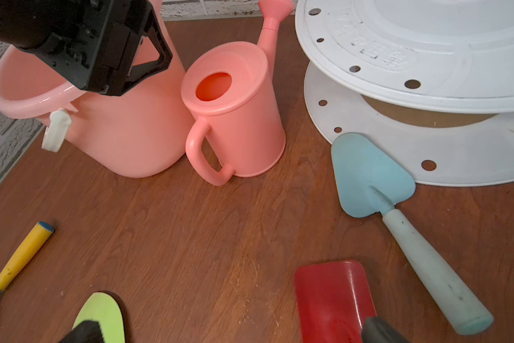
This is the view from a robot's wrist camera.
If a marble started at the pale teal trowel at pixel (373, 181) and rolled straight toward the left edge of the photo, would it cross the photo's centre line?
yes
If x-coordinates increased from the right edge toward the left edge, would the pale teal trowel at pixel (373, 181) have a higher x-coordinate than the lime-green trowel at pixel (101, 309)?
no
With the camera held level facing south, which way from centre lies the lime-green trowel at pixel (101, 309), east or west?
east
